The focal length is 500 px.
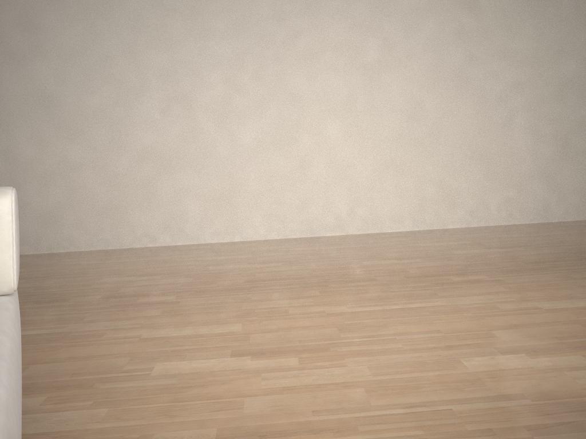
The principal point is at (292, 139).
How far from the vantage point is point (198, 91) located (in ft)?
13.5

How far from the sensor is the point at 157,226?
403 cm

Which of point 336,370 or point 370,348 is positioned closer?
point 336,370

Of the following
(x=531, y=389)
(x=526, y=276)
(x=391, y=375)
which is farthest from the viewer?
(x=526, y=276)

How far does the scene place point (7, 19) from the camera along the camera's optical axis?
4.05 m

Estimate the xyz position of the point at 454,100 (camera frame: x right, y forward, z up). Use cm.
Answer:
(136, 422, 33)

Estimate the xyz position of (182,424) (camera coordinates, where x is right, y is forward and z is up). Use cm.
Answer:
(-26, 117, -67)

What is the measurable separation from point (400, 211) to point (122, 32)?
8.93 feet

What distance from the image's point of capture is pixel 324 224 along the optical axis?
13.5 ft

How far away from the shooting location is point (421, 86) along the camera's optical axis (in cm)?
421

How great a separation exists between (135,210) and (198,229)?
20.7 inches

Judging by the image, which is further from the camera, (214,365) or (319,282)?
(319,282)

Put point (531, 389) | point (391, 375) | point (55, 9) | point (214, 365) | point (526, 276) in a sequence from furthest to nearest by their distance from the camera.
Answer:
point (55, 9) → point (526, 276) → point (214, 365) → point (391, 375) → point (531, 389)

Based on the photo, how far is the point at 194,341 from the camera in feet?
5.70

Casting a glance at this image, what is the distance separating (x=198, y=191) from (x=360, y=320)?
7.97 ft

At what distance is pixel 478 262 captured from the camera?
9.09 feet

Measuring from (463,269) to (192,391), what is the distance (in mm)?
1727

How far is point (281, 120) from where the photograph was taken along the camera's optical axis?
13.6ft

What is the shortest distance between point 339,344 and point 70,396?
80 centimetres

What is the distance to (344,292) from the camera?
2.29 meters

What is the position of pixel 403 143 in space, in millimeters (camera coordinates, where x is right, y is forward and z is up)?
(923, 4176, -36)

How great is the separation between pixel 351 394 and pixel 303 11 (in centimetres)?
338

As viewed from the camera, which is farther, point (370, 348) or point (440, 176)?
point (440, 176)
